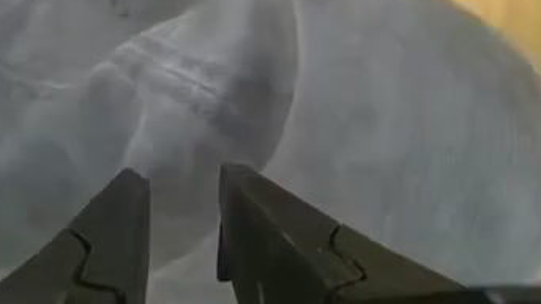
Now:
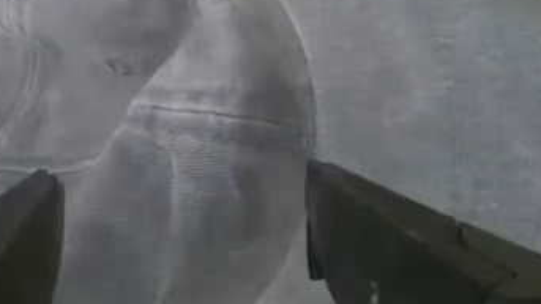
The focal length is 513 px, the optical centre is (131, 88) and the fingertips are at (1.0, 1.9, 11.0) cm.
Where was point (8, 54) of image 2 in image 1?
out of view
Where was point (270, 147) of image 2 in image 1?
[234, 136]
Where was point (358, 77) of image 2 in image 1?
[337, 105]
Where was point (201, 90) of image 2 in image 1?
[195, 59]
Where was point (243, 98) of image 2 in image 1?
[231, 81]
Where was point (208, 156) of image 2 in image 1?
[178, 123]
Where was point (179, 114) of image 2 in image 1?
[166, 74]
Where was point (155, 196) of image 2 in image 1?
[113, 141]
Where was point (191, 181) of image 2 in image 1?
[152, 141]
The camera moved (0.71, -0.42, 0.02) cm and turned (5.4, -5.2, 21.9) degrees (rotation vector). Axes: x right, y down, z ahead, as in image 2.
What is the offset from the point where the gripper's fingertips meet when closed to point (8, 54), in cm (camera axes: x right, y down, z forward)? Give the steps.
In image 1: out of view, so can't triangulate
Depth ≈ 14.7 cm
Right of the camera = (x - centre x) × depth / focal length = (8 - 131) × 14.7 / 513 = -3.5 cm
Down from the camera = (y - centre y) × depth / focal length = (54 - 88) × 14.7 / 513 = -1.0 cm
Offset = (right, down, depth) - fingertips = (-3.5, -1.0, 14.7) - (1.0, 1.9, 11.0) = (-4.5, -2.9, 3.7) cm
Between the fingers? no
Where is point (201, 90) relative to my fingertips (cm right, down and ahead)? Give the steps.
In image 1: (195, 59)
Lens distortion: small
Without the rotation = (195, 59) rotated by (-5.4, 5.2, -21.9) degrees = (235, 75)
Disparity in x = 235 - 201 = 34 px
Pixels from centre = 235 - 131 = 104 px
Depth = (focal length × move right - pixels from centre × move ahead) / disparity = (513 × 0.71 - 104 × 0.02) / 34 = (364.23 - 2.08) / 34 = 362.15 / 34 = 10.7 cm
Right of the camera = (x - centre x) × depth / focal length = (201 - 131) × 10.7 / 513 = 1.5 cm
Down from the camera = (y - centre y) × depth / focal length = (90 - 88) × 10.7 / 513 = 0.0 cm
Offset = (right, down, depth) - fingertips = (1.5, 0.0, 10.7) - (1.0, 1.9, 11.0) = (0.5, -1.9, -0.3) cm
Between the fingers? no
